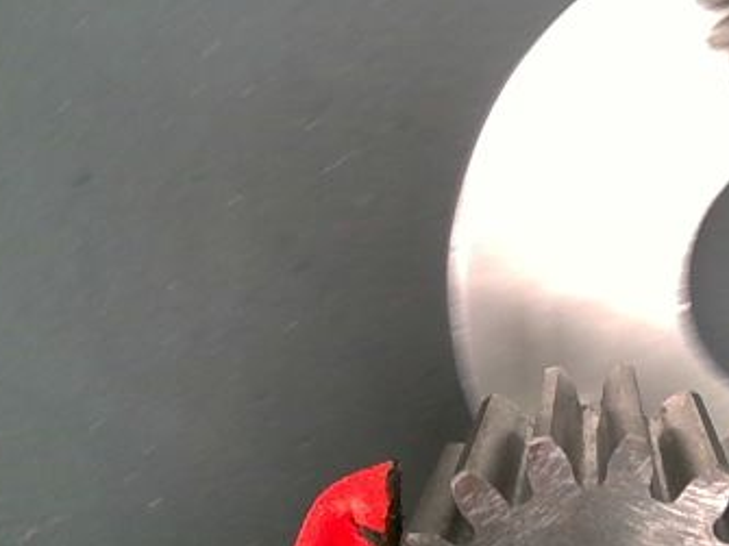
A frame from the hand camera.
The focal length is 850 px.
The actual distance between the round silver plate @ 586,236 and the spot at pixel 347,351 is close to 0.051 m.
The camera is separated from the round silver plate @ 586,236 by 0.158 m.
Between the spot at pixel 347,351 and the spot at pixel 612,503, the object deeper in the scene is the spot at pixel 347,351.
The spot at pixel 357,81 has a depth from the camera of 0.161 m.
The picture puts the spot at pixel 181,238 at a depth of 0.165 m.
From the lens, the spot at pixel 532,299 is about 0.160 m away.
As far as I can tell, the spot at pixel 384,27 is 0.160 m from the camera.
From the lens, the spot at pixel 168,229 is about 0.165 m away.
